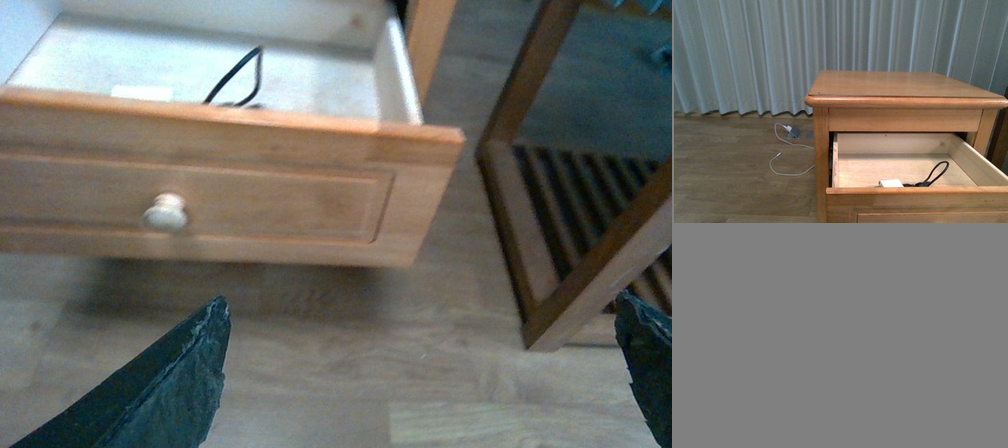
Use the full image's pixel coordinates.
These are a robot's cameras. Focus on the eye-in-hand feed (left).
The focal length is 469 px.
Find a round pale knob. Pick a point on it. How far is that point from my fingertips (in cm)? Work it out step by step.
Where the fingertips would meet: pixel (413, 307), depth ≈ 10.0 cm
Round pale knob: pixel (166, 214), depth ≈ 28.8 cm
Forward = object depth - fingertip depth = 28.8 - 10.0 = 18.8 cm
Right of the fingertips ≈ -13.8 cm
Down from the fingertips ≈ -1.5 cm
Straight-line distance = √(forward² + right² + down²) = √(18.8² + (-13.8)² + (-1.5)²) = 23.4 cm
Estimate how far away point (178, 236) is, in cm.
33.2
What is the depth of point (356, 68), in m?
0.50
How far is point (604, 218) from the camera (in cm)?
78.8
